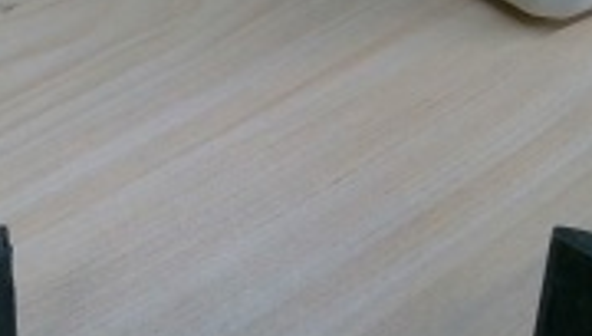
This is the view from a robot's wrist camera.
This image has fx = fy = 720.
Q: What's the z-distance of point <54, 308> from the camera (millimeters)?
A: 139 mm
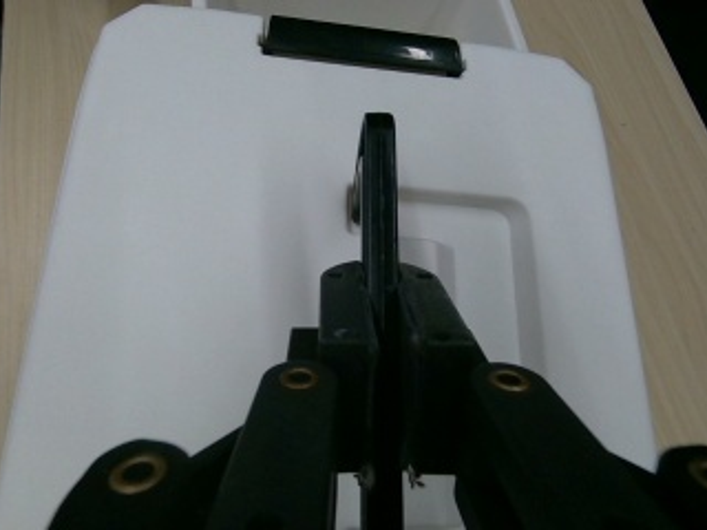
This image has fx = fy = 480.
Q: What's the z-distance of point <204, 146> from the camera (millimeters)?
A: 159 mm
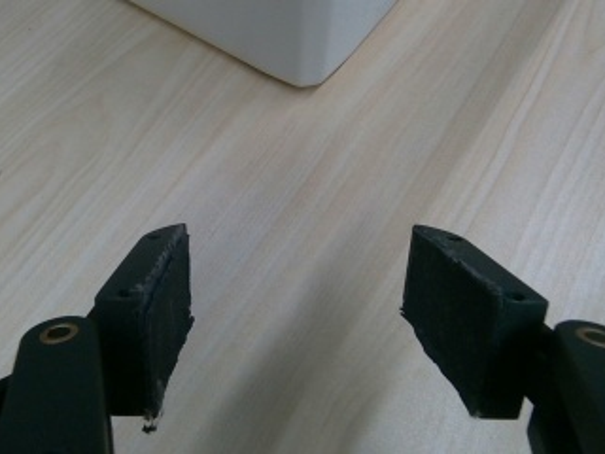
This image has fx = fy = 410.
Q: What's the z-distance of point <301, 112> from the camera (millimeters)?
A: 189 mm
